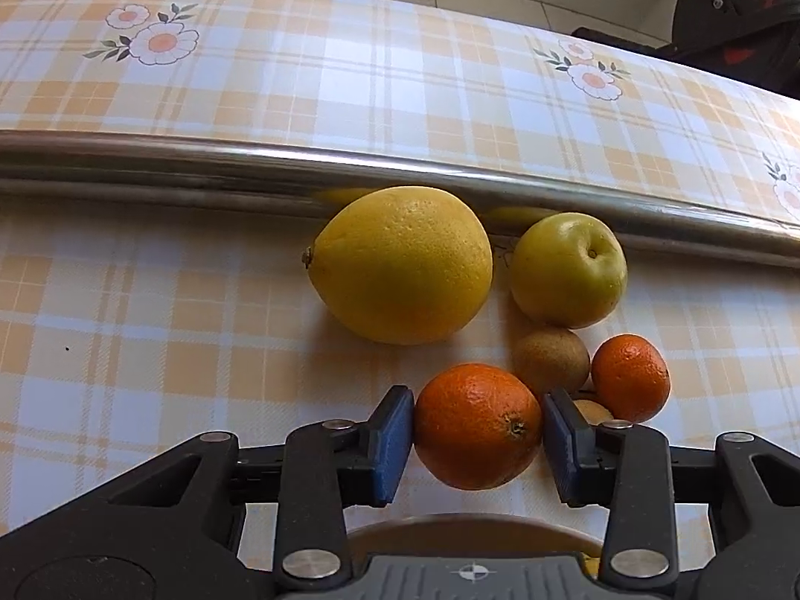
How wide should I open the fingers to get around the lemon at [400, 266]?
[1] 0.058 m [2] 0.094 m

1

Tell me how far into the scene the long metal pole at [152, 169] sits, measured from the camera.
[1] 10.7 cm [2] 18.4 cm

2

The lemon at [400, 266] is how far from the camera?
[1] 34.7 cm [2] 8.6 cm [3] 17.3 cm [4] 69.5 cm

3

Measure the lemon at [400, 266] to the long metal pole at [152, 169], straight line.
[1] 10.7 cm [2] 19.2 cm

1

